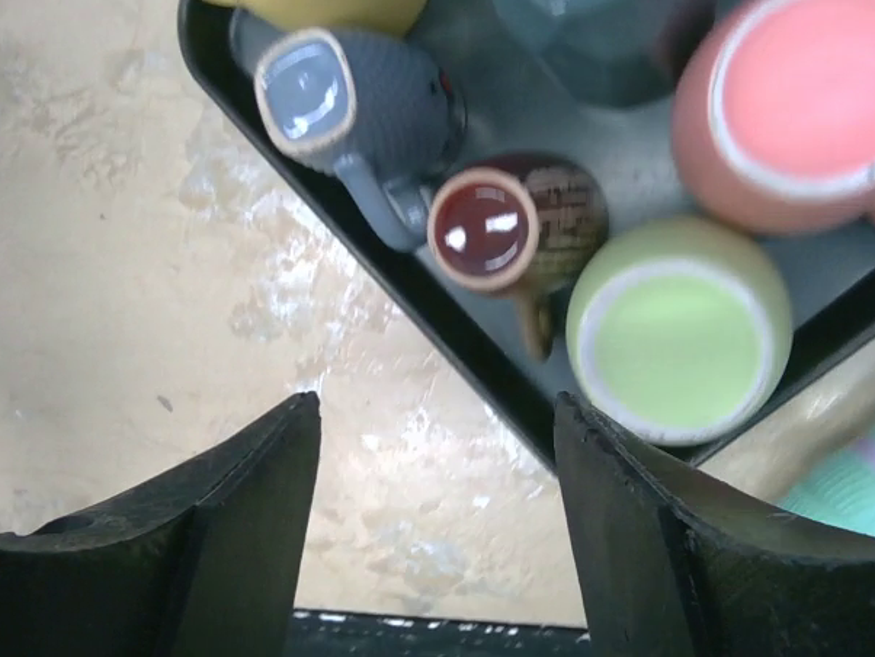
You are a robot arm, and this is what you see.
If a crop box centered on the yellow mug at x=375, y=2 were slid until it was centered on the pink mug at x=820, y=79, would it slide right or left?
right
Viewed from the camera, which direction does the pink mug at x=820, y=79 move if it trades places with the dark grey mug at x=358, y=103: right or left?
left
